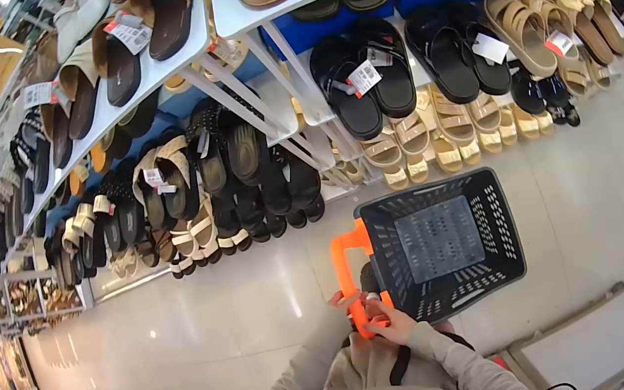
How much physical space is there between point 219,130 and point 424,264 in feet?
3.355

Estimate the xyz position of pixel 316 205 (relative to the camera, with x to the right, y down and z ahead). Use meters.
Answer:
(0.017, 0.046, 1.302)

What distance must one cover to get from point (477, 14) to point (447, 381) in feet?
2.532

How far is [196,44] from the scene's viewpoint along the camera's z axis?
324mm

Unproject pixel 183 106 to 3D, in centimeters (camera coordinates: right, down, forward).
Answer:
(-32.1, -22.0, 68.7)

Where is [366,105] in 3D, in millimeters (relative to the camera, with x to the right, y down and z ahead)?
(99, -172, 559)

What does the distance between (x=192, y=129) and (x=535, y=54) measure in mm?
752

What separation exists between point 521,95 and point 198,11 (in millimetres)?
886

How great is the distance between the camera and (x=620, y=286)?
2.927ft

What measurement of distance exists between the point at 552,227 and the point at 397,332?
3.863ft

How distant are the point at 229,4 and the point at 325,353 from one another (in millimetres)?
555

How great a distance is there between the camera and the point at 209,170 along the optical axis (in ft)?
2.119

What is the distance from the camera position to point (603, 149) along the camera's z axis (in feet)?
3.207

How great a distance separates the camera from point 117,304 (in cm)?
189.7

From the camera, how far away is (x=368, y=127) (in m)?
0.551

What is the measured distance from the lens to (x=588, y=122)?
0.977 metres

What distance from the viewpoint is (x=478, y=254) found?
3.811 feet

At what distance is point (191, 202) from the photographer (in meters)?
0.666
